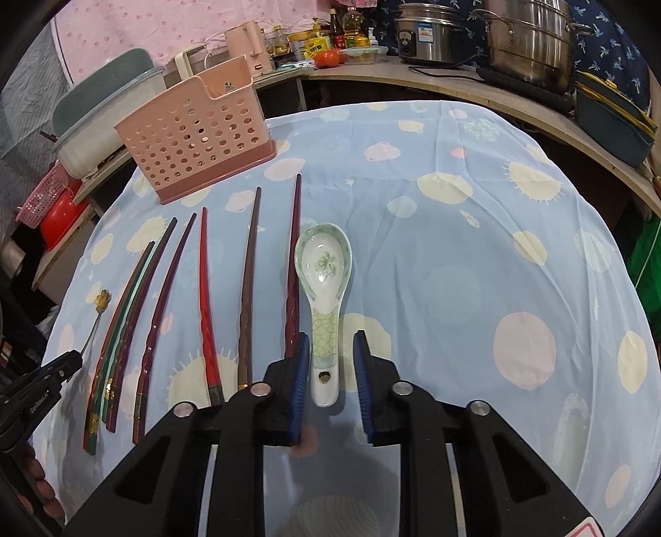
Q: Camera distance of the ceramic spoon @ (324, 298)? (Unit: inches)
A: About 6.0 in.
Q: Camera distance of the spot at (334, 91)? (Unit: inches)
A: About 29.6 in.
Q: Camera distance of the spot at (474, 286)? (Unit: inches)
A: About 5.7 in.
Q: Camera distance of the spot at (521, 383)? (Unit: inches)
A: About 4.1 in.
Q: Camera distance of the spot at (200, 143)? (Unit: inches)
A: About 9.9 in.
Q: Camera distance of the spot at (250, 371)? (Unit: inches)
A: About 5.5 in.
